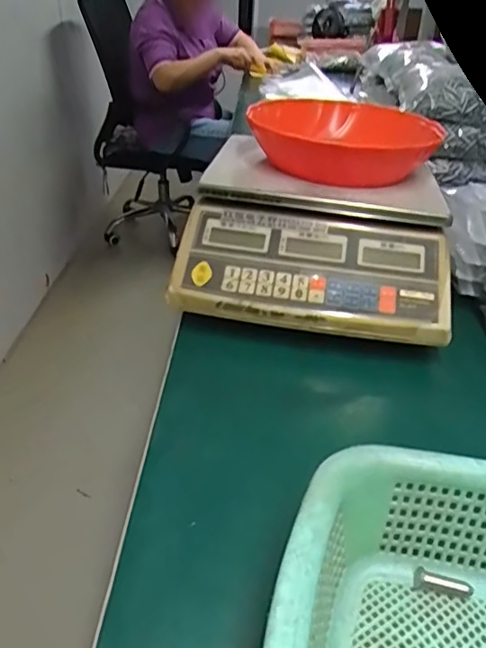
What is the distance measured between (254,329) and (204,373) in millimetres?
64

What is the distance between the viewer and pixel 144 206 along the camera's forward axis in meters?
2.336

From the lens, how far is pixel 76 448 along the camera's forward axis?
1464 mm

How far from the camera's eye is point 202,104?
1.853 metres

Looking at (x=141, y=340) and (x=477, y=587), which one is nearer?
(x=477, y=587)

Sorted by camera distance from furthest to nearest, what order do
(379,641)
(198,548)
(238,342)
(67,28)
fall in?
(67,28) → (238,342) → (198,548) → (379,641)

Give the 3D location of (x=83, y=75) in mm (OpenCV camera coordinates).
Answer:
(-575, -894, 1949)

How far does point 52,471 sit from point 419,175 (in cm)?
124.4

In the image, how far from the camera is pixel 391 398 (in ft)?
1.600

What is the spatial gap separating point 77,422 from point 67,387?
10.2 centimetres

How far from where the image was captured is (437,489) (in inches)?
11.19

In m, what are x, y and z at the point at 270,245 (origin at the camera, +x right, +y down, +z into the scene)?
(0.026, -0.075, 0.513)

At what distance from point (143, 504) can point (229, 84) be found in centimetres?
212.8

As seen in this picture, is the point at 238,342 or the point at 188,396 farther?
the point at 238,342

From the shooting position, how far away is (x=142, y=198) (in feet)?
7.419

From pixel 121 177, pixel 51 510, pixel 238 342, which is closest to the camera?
pixel 238 342

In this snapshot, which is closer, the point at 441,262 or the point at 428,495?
the point at 428,495

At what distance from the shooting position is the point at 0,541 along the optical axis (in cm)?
140.6

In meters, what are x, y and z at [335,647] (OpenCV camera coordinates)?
(0.046, 0.160, 0.265)

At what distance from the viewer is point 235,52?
1657 mm

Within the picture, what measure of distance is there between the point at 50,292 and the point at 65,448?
2.864ft

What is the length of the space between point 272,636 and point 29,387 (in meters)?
1.447

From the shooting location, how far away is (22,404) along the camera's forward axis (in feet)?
4.791
